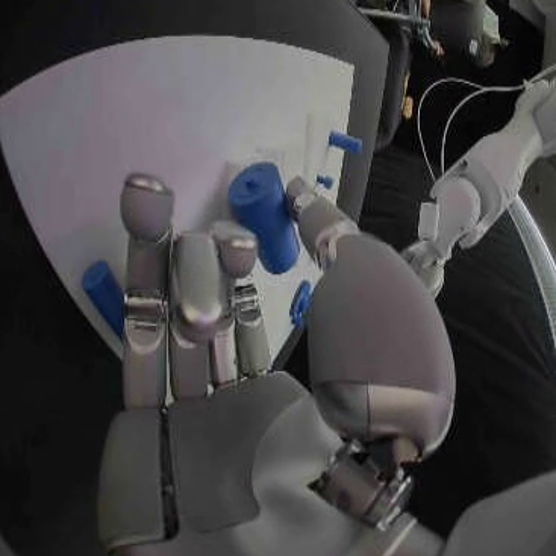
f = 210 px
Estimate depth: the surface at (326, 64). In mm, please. Depth: 176 mm.
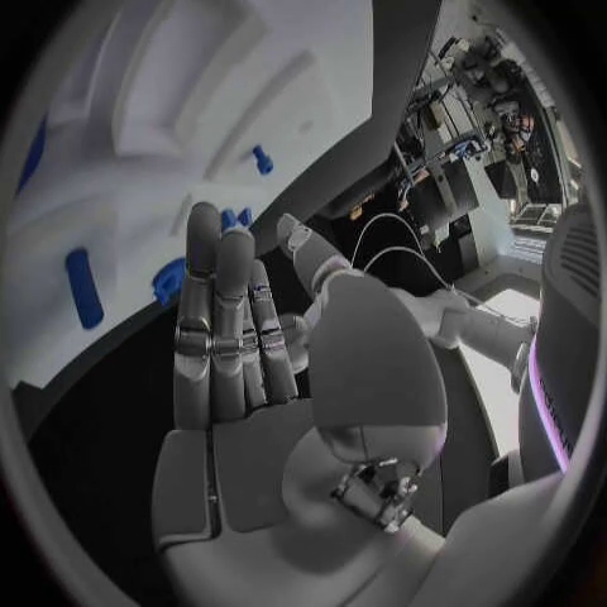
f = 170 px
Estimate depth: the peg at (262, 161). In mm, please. Depth: 118 mm.
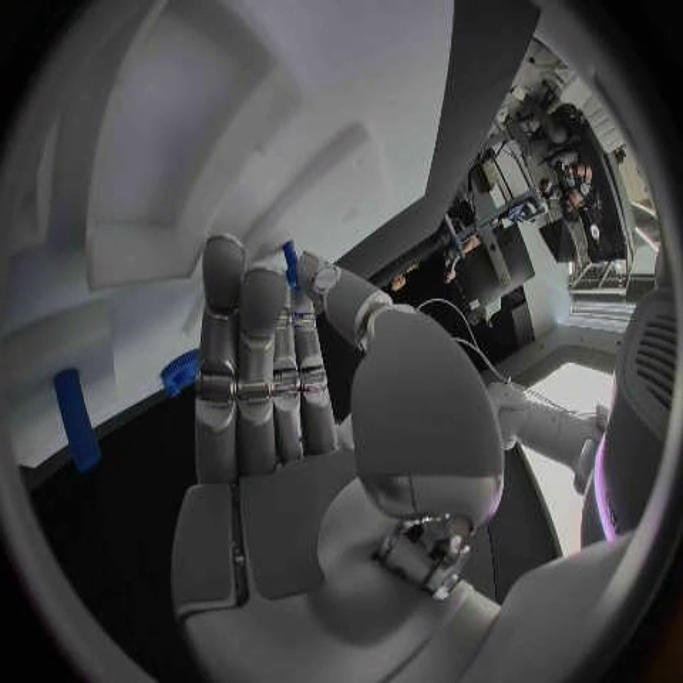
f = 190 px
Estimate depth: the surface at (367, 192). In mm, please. Depth: 125 mm.
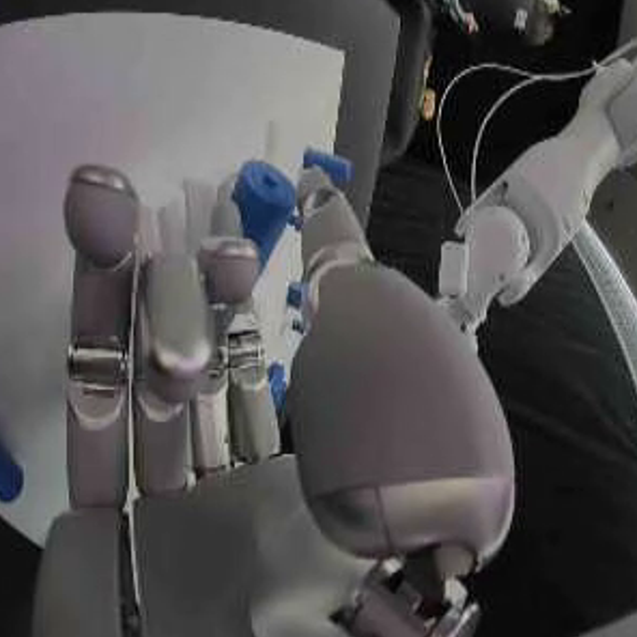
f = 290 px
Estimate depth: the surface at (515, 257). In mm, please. Depth: 307 mm.
